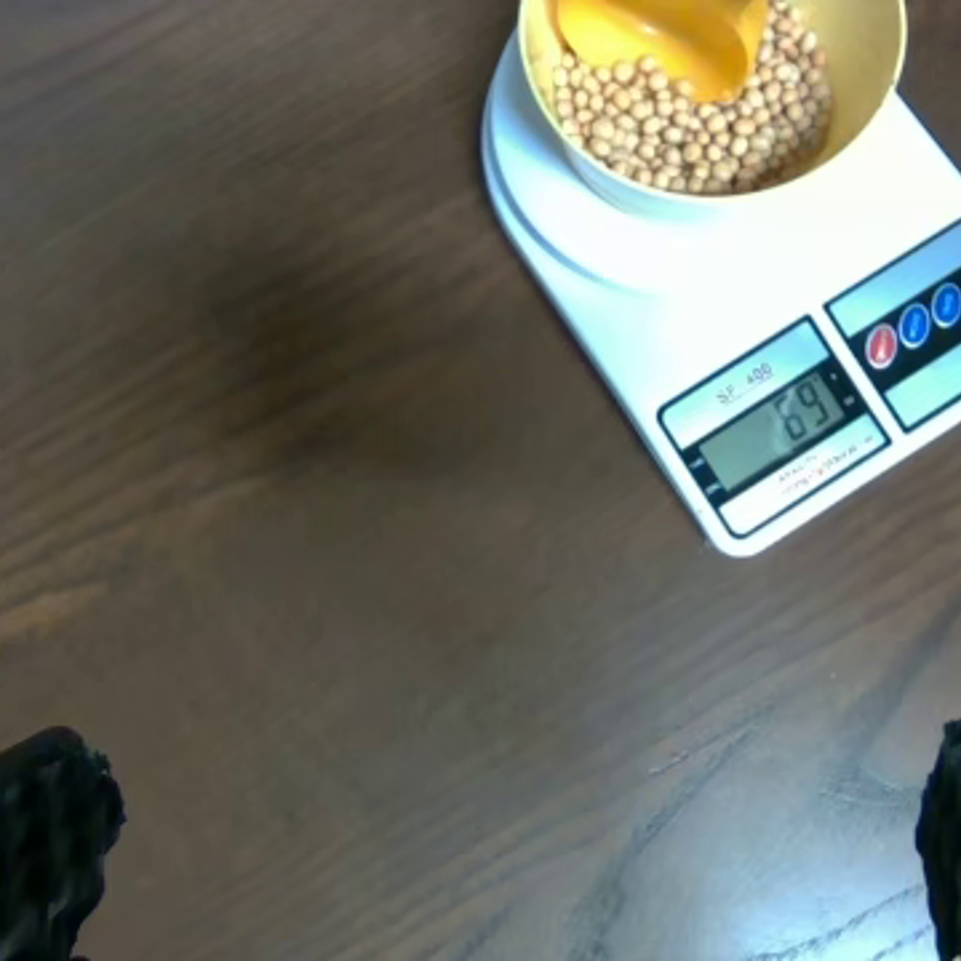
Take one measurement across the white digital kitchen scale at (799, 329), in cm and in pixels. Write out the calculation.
Physical span ≈ 15.2 cm
Opposite edges: (578, 336), (914, 115)
Span in the image = √((914 - 578)² + (336 - 115)²) = 402 px
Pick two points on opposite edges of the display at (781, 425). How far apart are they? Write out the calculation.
Physical span ≈ 5.1 cm
Opposite edges: (713, 469), (831, 394)
Span in the image = √((831 - 713)² + (469 - 394)²) = 140 px
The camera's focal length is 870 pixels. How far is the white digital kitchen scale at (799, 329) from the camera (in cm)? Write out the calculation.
Distance = focal length · physical span / span in the image = 870 · 15.2 / 402 = 32.9 cm
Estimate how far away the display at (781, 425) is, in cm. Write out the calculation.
Distance = focal length · physical span / span in the image = 870 · 5.1 / 140 = 31.7 cm
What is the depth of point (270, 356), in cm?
34.3
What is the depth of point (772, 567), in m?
0.319
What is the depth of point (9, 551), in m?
0.334
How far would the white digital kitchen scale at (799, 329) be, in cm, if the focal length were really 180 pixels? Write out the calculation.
Distance = focal length · physical span / span in the image = 180 · 15.2 / 402 = 6.8 cm
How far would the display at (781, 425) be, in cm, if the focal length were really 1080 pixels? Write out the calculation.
Distance = focal length · physical span / span in the image = 1080 · 5.1 / 140 = 39.3 cm
